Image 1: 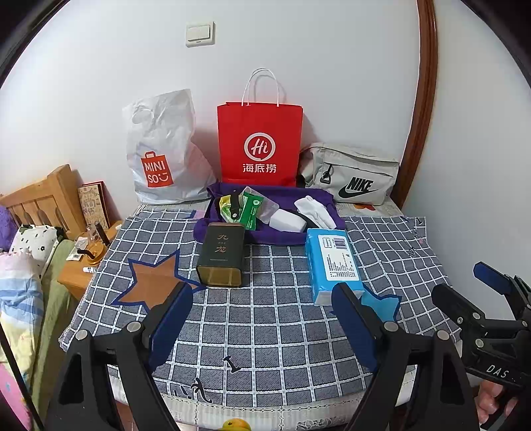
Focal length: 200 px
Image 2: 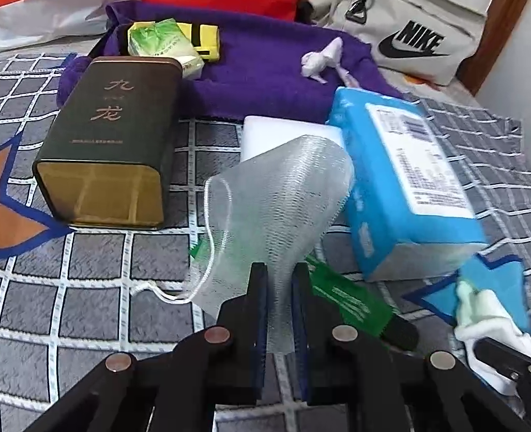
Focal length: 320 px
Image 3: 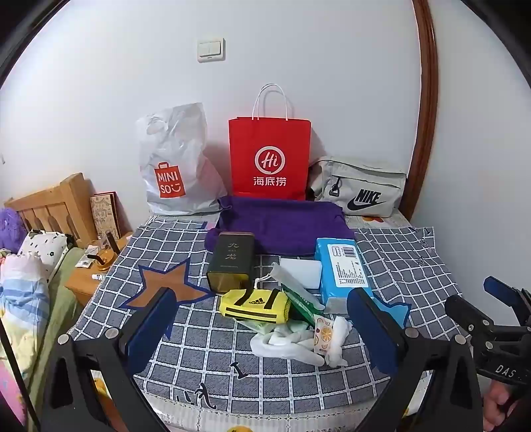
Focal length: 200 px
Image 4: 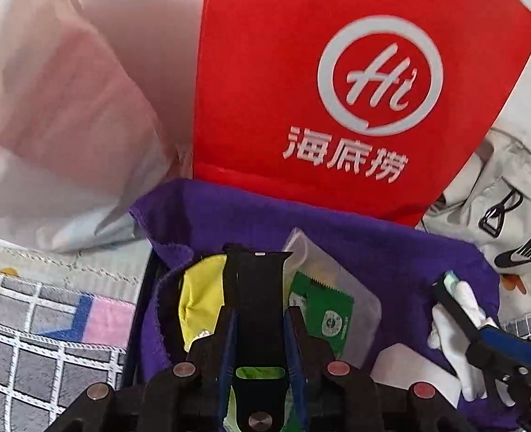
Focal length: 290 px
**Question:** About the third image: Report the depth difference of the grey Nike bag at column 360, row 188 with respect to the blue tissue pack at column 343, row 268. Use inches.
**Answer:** roughly 9 inches

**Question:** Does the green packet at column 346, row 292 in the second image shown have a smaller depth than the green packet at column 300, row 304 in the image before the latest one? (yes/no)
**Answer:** yes

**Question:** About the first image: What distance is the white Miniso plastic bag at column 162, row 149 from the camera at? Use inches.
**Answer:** roughly 17 inches

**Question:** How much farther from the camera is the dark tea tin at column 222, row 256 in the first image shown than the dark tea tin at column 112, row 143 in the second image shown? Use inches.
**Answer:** 8 inches

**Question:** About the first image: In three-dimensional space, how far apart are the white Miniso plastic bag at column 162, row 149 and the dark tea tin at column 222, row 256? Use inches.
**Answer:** roughly 12 inches

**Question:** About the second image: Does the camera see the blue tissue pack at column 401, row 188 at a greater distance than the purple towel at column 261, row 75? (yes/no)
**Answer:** no

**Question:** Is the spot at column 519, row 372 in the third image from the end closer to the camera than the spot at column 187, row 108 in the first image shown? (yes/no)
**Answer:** yes

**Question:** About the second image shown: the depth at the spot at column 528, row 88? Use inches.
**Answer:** roughly 18 inches

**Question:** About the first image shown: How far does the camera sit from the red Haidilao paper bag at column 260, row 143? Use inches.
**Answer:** roughly 20 inches

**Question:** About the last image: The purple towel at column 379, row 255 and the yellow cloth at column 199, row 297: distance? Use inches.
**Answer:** roughly 7 inches

